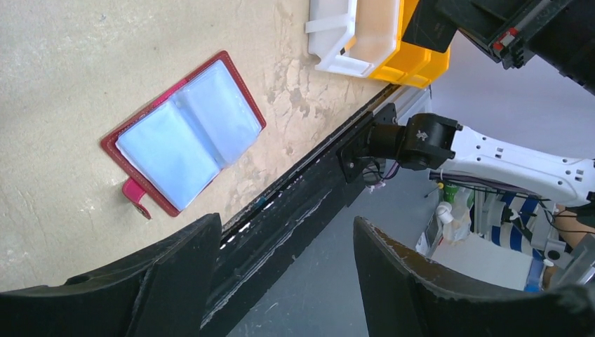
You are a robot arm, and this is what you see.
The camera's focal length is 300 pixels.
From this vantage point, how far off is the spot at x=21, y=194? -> ~22.6cm
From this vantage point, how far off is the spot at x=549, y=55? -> ~26.1cm
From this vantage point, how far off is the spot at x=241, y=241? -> ~38.9cm
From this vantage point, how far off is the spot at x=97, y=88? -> ~25.1cm
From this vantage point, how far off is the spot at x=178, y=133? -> ~29.9cm
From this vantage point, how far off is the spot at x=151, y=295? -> ~7.7cm
